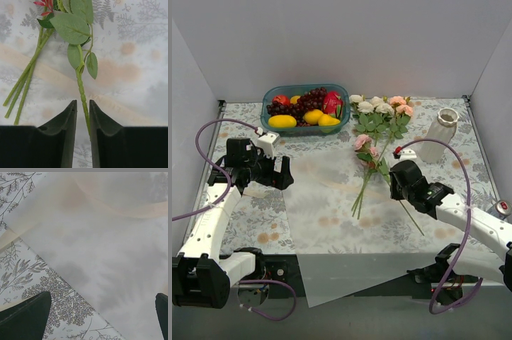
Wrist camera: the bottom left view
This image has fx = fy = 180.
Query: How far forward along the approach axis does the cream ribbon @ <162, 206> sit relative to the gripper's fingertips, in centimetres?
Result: 21.2 centimetres
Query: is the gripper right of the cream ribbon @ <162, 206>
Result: no
